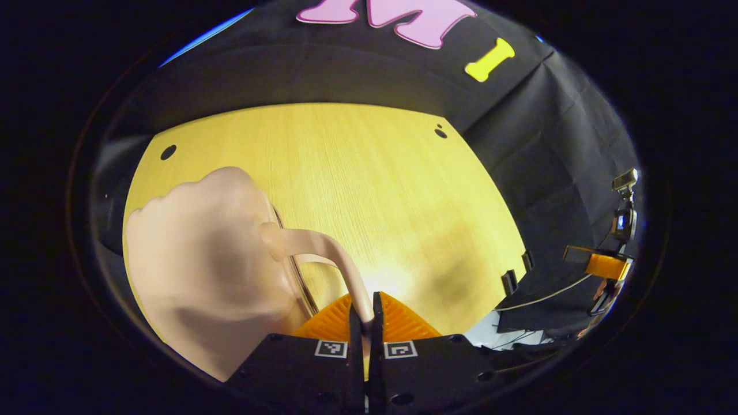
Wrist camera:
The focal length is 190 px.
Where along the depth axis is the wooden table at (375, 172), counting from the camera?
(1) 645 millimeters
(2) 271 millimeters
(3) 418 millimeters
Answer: 3
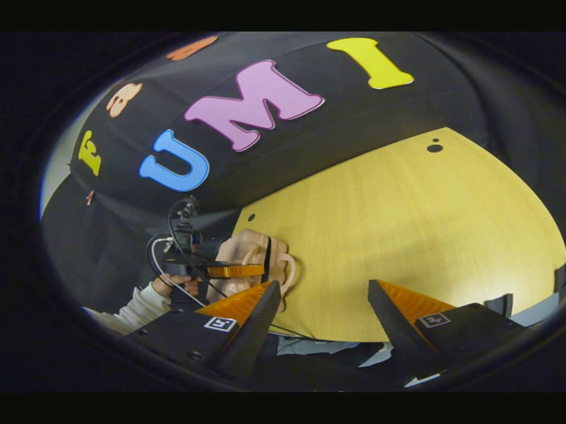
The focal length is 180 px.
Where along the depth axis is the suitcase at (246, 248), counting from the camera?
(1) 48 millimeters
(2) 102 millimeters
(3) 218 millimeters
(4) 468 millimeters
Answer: 4
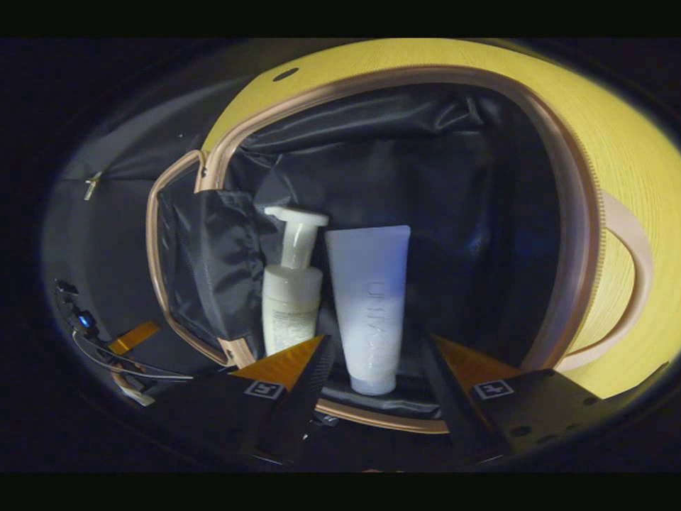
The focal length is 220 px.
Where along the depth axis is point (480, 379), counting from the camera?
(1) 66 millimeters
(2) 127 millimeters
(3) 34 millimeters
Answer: 1
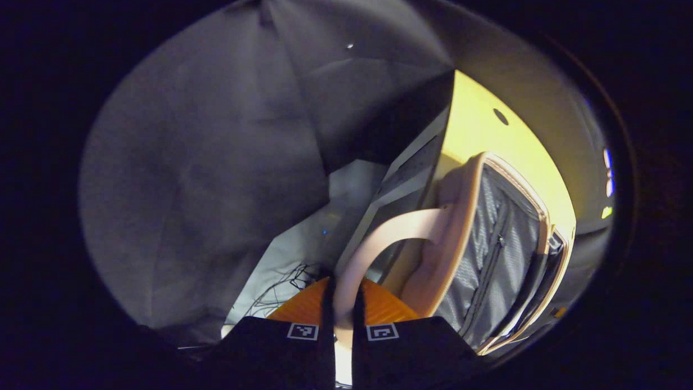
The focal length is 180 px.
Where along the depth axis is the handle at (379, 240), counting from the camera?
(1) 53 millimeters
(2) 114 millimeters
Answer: 2
